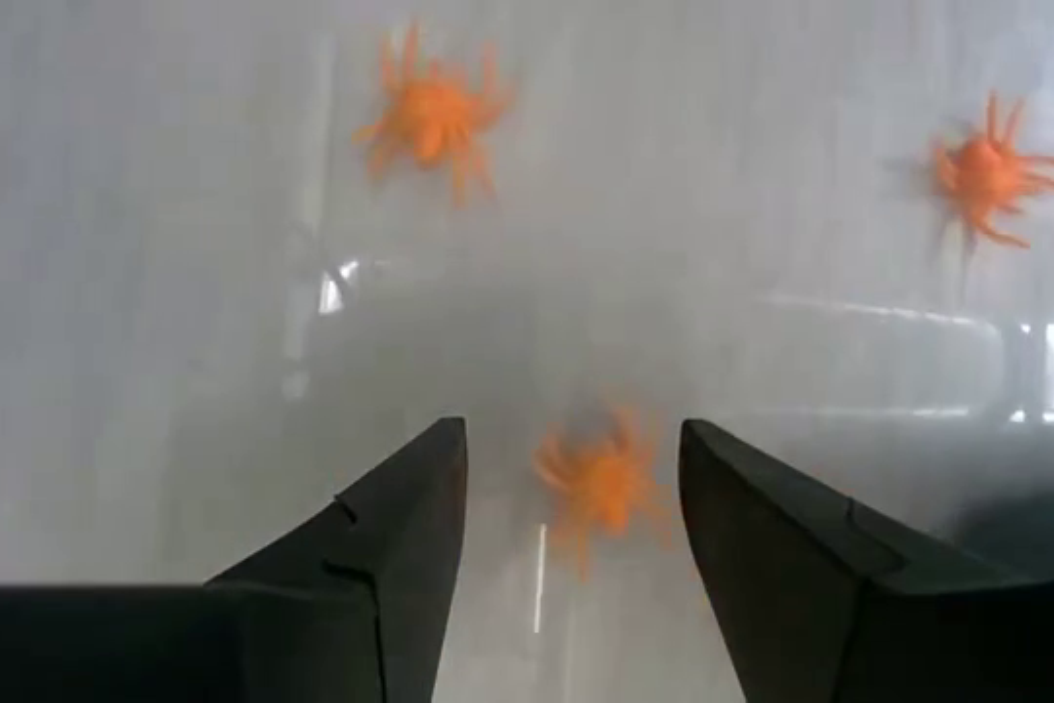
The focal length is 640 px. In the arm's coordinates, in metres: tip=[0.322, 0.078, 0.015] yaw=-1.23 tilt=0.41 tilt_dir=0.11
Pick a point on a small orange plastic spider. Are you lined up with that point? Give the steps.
Small orange plastic spider: at (602, 485)
Going straight down, the gripper lands at: (570, 444)
Error right in the picture ≈ 0.006 m
Error up in the picture ≈ -0.009 m
Picture right, in the arm's axes = (cos(yaw), sin(yaw)) = (cos(-1.23), sin(-1.23)) = (0.334, -0.942)
Picture up, in the arm's axes = (-sin(yaw), cos(yaw)) = (0.942, 0.334)
Move = error right × picture right + error up × picture up = 0.006 × (0.334, -0.942) + (-0.009) × (0.942, 0.334) = (-0.006, -0.009) m
New position = tip + move = (0.322, 0.078) + (-0.006, -0.009) = (0.316, 0.069) m
Length of the move = √((-0.006)² + (-0.009)²) = 0.011 m
Lined up (within 0.02 m)? 0.011 < 0.02, so yes
